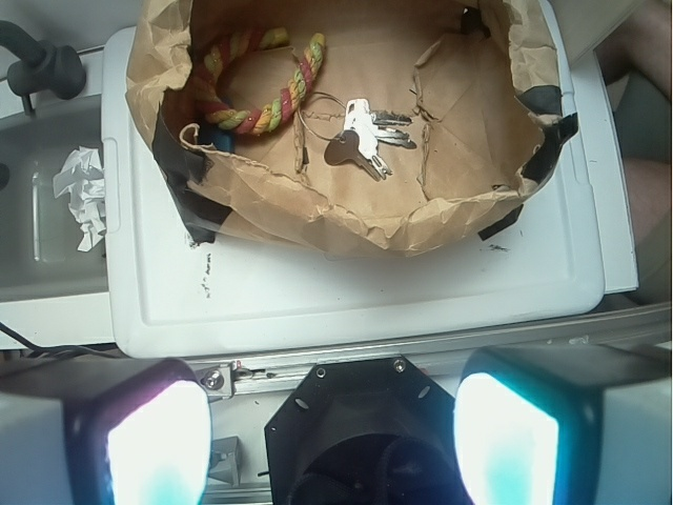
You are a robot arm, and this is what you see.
**Along the viewing direction, how far away is the spot at (406, 96)? Spell it out.**
Twenty-nine centimetres

**depth from camera for the spot at (273, 54)
Spell it out.**
Twenty-nine centimetres

**Where along the depth axis is the spot at (370, 94), counting from the camera? Spell it out.**
Twenty-nine centimetres

